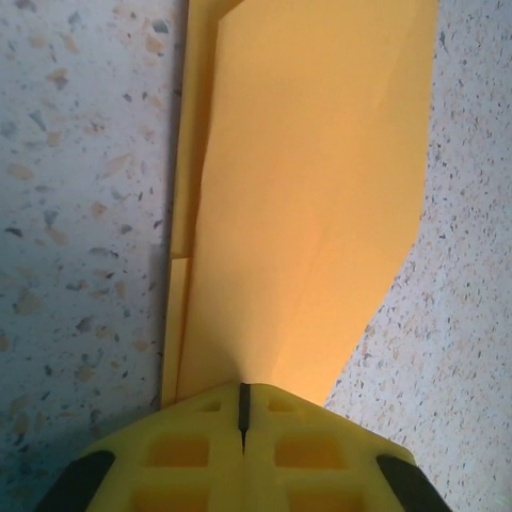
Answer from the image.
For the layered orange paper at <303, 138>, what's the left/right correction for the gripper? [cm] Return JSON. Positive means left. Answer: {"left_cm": -1.3}
